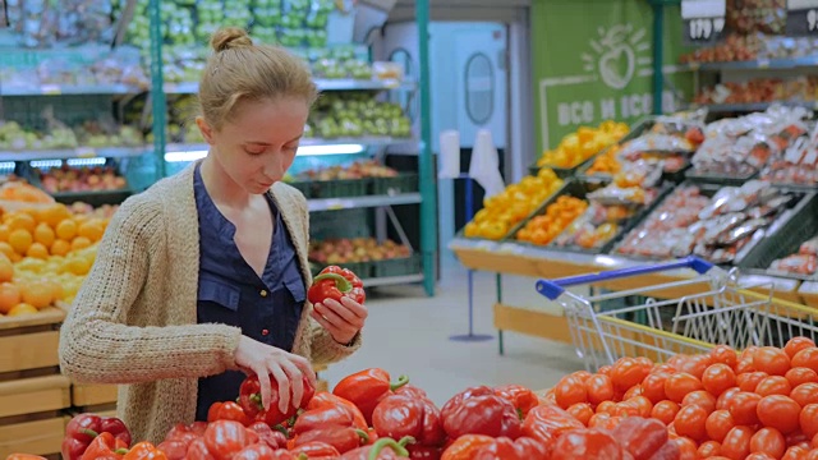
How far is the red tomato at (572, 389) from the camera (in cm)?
253.5
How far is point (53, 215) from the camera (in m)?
4.86
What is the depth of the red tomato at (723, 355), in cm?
260.0
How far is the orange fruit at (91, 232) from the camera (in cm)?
487.9
